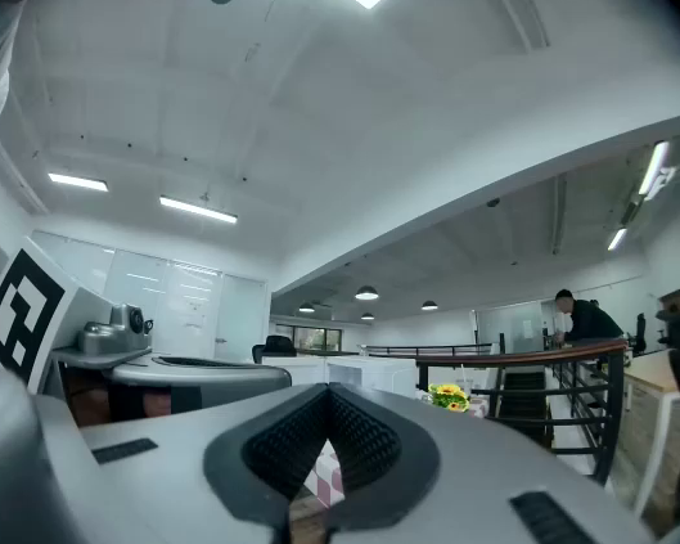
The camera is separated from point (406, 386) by 2.6 ft.
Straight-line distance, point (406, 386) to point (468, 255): 14.1 ft.
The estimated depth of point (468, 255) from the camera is 13.3 ft.
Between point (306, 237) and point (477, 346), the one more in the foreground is point (306, 237).
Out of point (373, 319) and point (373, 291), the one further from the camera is point (373, 319).
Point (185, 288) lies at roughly 10.2 ft from the camera.
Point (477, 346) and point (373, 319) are 10.9 ft apart.
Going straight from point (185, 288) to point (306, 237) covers 8.4 ft.
